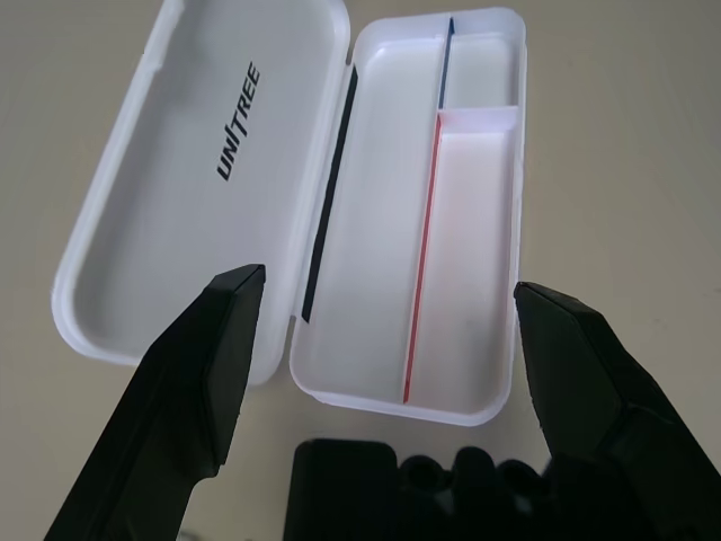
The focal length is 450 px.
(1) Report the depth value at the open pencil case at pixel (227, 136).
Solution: 17.2 cm
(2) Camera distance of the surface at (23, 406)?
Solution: 22.6 cm
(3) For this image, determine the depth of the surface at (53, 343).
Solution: 23.5 cm
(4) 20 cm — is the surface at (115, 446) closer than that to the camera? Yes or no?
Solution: Yes
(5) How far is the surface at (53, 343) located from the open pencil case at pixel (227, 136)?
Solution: 15.7 cm
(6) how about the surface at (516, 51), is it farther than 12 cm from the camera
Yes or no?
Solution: Yes
